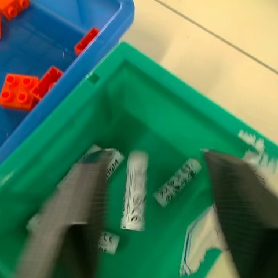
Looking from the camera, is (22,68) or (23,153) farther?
(22,68)

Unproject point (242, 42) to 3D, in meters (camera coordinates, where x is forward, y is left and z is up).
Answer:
(0.265, -0.118, 0.109)

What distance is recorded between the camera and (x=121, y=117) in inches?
8.24

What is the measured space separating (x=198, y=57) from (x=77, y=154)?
0.17 m

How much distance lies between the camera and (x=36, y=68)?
218 mm

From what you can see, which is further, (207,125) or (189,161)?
(189,161)

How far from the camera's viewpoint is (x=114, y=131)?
0.21 metres

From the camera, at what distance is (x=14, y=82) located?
7.79 inches

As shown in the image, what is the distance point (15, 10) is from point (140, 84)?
174 mm

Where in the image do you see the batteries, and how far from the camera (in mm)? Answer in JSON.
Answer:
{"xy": [135, 190], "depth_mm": 168}

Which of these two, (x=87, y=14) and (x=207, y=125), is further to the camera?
(x=87, y=14)

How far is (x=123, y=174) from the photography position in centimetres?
19.9

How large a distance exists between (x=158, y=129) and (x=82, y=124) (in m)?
0.07

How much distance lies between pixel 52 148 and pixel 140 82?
0.07 m

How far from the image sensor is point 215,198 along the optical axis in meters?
0.09

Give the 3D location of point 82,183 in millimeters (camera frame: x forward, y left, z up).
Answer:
(69, 18, -14)

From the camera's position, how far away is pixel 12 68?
21.5 cm

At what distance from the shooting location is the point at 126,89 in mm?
178
